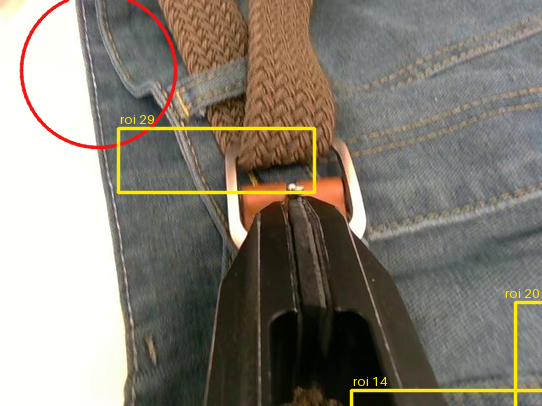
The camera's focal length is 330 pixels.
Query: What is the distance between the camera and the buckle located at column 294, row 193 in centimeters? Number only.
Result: 9.1
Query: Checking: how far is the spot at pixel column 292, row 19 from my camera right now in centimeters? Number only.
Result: 11.7
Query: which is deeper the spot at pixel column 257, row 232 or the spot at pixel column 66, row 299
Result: spot at pixel column 66, row 299
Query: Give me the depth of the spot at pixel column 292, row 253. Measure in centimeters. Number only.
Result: 6.8
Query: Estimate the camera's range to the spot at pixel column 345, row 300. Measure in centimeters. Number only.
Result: 5.7
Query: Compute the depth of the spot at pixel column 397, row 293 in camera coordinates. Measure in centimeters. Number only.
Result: 6.1
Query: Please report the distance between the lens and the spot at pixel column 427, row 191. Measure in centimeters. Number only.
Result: 10.0
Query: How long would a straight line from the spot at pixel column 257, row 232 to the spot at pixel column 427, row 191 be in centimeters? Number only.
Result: 5.8
